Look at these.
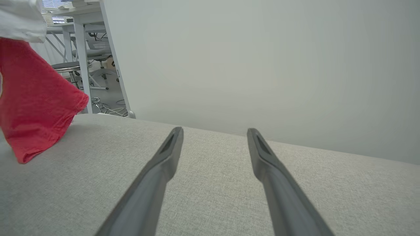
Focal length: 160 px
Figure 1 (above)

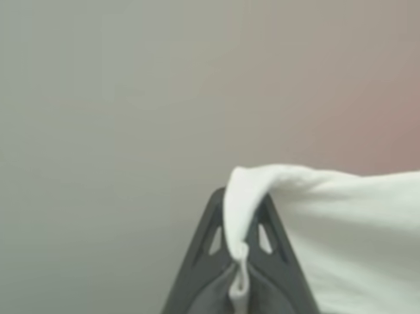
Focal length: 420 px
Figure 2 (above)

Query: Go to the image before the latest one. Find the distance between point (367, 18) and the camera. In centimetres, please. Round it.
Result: around 35 cm
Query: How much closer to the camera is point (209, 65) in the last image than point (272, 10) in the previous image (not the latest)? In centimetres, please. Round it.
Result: 9 cm
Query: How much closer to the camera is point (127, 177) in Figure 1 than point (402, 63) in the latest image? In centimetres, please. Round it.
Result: 8 cm
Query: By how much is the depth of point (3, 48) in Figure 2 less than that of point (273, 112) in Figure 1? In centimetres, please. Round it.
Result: 22 cm
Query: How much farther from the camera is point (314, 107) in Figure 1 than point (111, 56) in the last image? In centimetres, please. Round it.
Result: 16 cm
